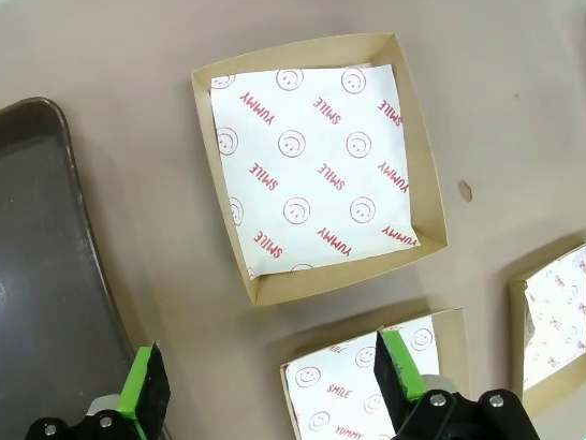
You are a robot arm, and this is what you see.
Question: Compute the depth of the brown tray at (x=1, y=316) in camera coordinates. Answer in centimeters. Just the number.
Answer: 23.6

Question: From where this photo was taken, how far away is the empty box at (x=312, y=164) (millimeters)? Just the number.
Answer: 256

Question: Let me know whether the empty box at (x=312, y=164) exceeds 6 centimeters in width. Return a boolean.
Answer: true

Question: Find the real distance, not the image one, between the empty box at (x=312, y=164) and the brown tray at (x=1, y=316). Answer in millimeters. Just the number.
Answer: 254

